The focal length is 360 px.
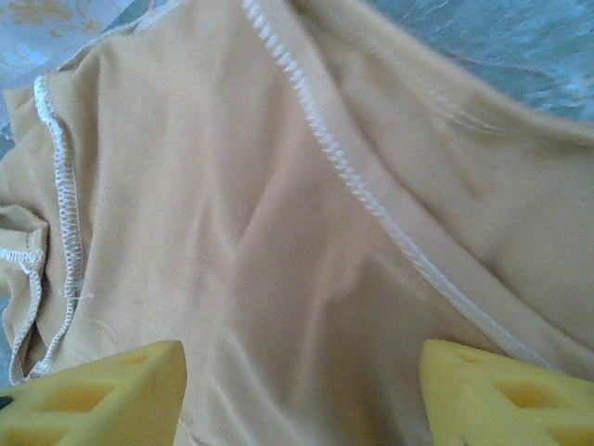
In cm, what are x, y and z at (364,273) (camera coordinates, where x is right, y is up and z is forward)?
(1.8, -1.5, 10.5)

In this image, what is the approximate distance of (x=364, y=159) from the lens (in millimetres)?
103

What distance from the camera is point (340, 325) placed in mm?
110

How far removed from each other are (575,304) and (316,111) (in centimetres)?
8.2

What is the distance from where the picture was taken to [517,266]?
8.7 centimetres

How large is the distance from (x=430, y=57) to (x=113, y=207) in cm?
15.0

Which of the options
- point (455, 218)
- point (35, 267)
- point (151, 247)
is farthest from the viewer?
point (35, 267)

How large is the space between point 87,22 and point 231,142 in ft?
0.36

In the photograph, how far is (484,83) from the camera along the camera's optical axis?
0.291 feet

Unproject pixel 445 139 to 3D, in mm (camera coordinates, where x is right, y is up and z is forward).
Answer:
(38, 21, 95)

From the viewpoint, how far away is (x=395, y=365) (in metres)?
0.10

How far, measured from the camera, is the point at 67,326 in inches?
7.64

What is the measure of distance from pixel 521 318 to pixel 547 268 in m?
0.01

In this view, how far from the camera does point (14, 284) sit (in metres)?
0.20

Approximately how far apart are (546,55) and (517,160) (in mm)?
24

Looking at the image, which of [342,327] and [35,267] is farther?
[35,267]

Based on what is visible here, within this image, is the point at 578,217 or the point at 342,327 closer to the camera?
the point at 578,217

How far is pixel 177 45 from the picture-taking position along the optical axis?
141mm

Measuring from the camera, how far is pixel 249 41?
0.12 metres

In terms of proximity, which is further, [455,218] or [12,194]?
[12,194]

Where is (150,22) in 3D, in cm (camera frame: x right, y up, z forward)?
(-6.3, 8.3, 15.1)

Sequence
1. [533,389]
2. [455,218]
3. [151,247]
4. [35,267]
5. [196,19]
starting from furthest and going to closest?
1. [35,267]
2. [151,247]
3. [196,19]
4. [455,218]
5. [533,389]

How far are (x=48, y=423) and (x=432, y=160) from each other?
9.8 cm
